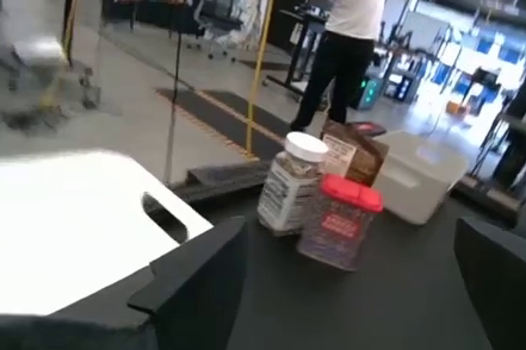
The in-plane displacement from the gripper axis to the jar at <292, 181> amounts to 3.3 centimetres left and 8.7 centimetres down.
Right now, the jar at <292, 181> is 28.5 centimetres from the gripper tips.
